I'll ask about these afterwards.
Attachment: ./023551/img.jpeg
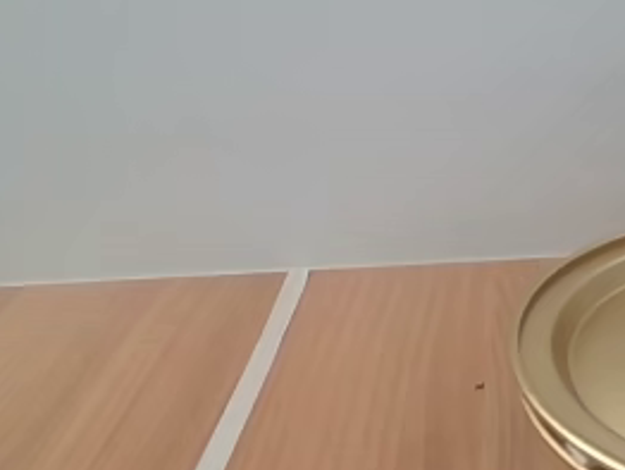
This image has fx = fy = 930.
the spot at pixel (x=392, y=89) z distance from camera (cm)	46
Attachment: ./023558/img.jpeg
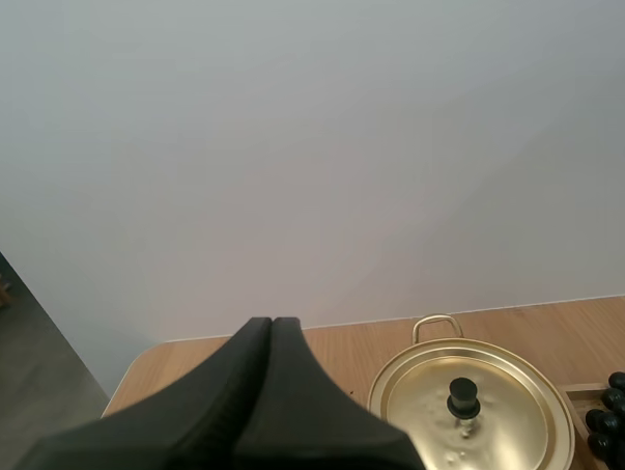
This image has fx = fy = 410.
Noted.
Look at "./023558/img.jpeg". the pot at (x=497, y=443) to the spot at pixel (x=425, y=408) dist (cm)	6
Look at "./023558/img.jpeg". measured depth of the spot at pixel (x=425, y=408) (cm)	36
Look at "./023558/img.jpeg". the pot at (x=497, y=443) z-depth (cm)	32
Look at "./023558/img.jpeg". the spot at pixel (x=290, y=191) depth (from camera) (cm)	48
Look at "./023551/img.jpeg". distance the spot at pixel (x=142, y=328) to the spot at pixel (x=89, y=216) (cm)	8
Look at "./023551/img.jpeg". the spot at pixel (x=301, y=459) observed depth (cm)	36
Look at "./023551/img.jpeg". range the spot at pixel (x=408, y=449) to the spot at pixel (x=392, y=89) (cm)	19
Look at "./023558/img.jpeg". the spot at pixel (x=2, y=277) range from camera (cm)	231
